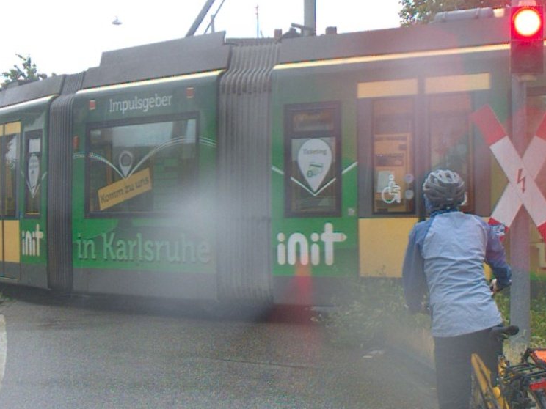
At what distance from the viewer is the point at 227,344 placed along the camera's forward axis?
1222 centimetres

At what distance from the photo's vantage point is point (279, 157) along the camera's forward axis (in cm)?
1404

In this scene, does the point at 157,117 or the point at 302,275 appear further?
the point at 157,117

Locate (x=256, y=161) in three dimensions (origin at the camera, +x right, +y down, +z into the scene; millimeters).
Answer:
(-200, -494, 14271)

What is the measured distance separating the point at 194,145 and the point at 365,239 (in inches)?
103

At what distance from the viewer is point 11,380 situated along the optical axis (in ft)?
28.8

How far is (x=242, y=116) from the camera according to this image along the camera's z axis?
14.3 metres

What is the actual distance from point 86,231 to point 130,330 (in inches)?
120

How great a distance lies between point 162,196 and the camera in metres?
15.2

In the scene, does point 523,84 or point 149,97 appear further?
point 149,97

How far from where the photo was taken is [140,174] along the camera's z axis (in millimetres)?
15583

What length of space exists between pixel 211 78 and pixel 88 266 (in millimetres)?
3344

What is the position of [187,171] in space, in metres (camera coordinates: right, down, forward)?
(-1.07, -0.39, 14.73)

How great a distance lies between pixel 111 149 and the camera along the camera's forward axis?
52.3ft

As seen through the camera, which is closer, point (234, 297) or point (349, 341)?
point (349, 341)

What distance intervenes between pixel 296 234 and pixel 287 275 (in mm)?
480

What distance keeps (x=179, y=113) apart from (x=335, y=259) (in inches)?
109

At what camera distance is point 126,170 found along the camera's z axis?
51.5 ft

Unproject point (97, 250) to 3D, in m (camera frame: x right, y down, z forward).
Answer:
(-2.43, 0.60, 16.20)

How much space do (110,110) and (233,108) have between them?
231 centimetres

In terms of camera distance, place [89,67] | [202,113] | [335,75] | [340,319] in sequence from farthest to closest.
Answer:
[89,67] → [202,113] → [335,75] → [340,319]

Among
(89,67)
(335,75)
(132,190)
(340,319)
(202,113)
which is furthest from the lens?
(89,67)

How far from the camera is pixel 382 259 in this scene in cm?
1337
